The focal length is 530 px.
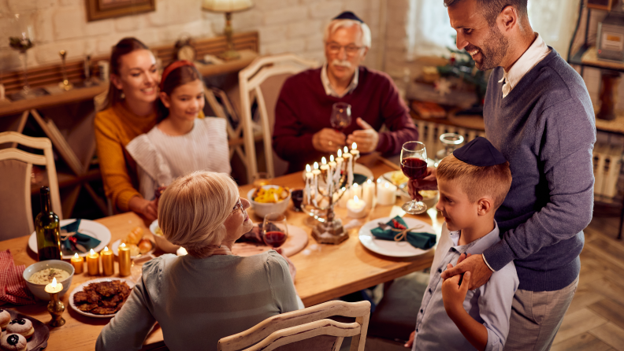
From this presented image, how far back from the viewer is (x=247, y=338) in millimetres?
1163

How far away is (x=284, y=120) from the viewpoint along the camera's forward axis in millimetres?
2896

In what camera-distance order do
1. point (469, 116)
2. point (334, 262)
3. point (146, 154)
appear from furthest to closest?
point (469, 116)
point (146, 154)
point (334, 262)

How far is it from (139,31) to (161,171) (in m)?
1.47

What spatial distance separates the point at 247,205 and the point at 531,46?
0.92 m

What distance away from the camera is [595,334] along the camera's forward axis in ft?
8.68

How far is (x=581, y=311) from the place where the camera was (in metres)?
2.81

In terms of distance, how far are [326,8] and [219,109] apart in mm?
1244

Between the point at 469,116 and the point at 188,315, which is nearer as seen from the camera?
the point at 188,315

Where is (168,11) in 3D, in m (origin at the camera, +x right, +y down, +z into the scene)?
(-0.97, -1.11, 3.59)

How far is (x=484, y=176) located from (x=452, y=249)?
289 mm

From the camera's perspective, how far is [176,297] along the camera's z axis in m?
1.36

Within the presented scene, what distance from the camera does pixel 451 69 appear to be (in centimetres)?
385

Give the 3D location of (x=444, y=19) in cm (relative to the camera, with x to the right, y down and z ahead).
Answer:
(102, -120, 407)

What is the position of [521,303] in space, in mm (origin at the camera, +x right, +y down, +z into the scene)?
(632, 385, 1595)

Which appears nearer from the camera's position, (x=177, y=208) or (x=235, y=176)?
(x=177, y=208)

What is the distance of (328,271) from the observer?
6.00 feet

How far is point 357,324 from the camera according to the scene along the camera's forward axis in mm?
1303

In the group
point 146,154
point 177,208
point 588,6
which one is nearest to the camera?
point 177,208

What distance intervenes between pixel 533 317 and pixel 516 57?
77 centimetres

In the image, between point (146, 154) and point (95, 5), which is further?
point (95, 5)

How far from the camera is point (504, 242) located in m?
1.50

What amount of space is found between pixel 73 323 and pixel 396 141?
1.70m
